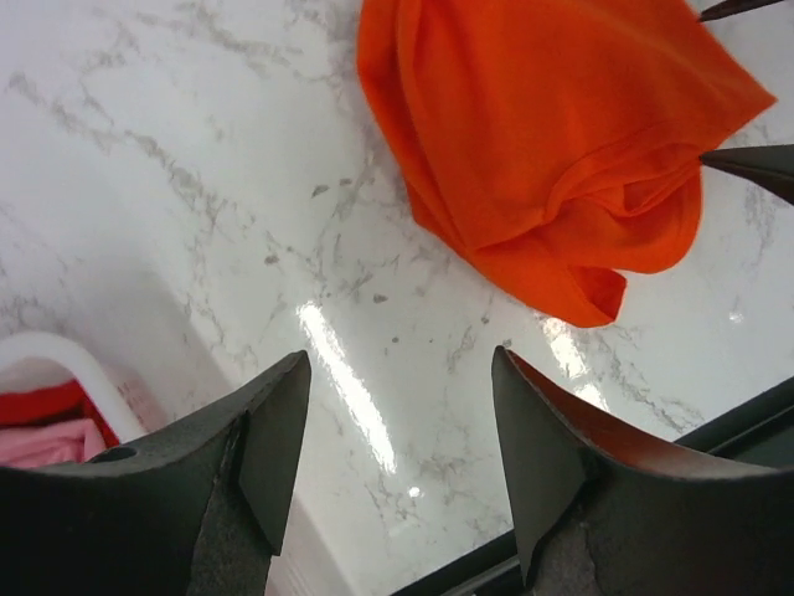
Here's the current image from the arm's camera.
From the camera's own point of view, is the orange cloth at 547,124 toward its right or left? right
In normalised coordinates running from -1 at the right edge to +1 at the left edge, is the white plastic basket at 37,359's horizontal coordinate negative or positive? positive
